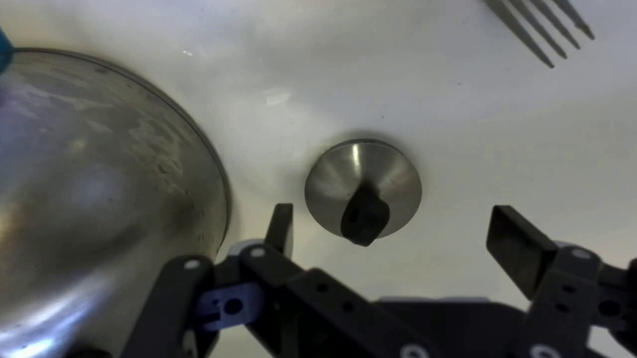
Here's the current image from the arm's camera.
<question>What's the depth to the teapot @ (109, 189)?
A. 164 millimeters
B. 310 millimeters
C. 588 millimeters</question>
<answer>A</answer>
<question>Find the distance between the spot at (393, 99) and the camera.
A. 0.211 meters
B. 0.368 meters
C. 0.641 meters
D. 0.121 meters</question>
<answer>A</answer>
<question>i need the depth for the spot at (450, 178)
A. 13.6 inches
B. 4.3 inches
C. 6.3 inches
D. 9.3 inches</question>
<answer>D</answer>
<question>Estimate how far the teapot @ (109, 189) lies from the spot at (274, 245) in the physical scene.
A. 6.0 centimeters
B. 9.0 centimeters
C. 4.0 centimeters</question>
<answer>B</answer>
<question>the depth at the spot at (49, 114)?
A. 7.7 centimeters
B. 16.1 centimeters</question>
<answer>B</answer>
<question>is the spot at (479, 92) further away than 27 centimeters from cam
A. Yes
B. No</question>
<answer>B</answer>
